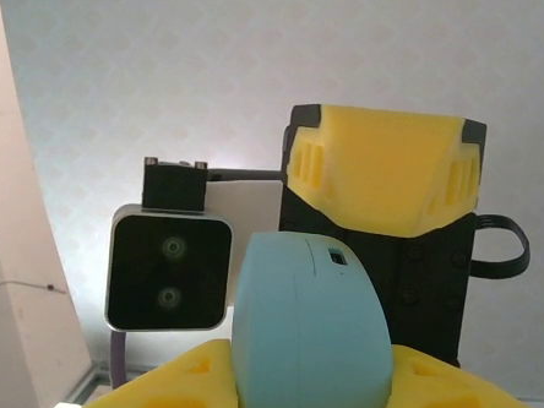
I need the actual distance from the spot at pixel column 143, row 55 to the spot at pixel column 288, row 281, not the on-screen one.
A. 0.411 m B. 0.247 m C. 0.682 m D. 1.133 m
C. 0.682 m
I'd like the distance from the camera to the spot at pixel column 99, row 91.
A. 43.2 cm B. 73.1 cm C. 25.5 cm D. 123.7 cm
B. 73.1 cm
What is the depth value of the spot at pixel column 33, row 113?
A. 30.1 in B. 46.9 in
A. 30.1 in
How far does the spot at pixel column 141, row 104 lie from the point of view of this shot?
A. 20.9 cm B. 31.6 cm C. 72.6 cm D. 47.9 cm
C. 72.6 cm
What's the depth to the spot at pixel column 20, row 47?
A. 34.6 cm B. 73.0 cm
B. 73.0 cm
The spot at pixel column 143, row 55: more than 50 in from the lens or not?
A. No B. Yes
A. No
